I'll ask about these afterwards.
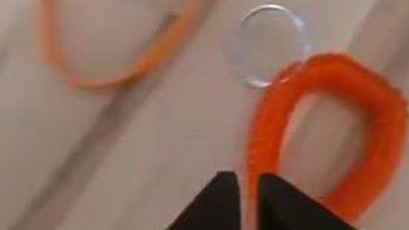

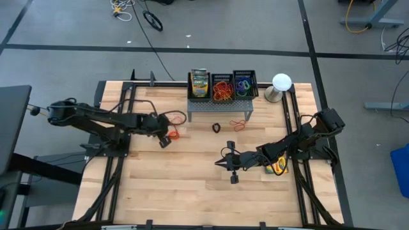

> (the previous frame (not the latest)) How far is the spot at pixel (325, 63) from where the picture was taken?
The depth of the spot at pixel (325, 63) is 5.7 inches.
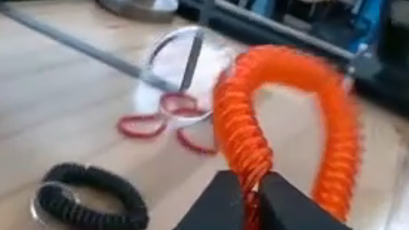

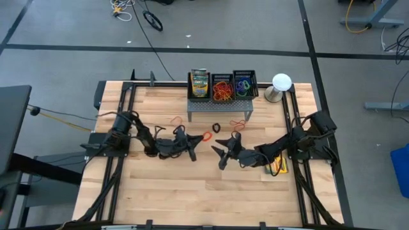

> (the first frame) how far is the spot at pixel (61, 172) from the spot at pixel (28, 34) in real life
The straight-line distance between the spot at pixel (28, 34) and the spot at pixel (61, 172) is 1.8 inches.
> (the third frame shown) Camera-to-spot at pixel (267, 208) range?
The distance from the camera to the spot at pixel (267, 208) is 3.4 inches.
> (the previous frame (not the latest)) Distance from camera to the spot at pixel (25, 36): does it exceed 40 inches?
No.
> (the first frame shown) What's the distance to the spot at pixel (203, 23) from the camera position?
The camera is separated from the spot at pixel (203, 23) by 6.1 inches.
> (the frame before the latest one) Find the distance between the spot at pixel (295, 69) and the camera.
The depth of the spot at pixel (295, 69) is 5.3 inches.
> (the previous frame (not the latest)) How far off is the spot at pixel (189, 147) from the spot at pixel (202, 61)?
The spot at pixel (189, 147) lies at a distance from the spot at pixel (202, 61) of about 7.2 inches.
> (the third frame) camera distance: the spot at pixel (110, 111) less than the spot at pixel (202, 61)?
Yes.
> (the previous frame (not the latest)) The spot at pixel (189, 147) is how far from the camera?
The distance from the camera to the spot at pixel (189, 147) is 12.3 inches.
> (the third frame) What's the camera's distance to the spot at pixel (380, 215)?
Relative to the camera, the spot at pixel (380, 215) sits at a depth of 12.0 inches.
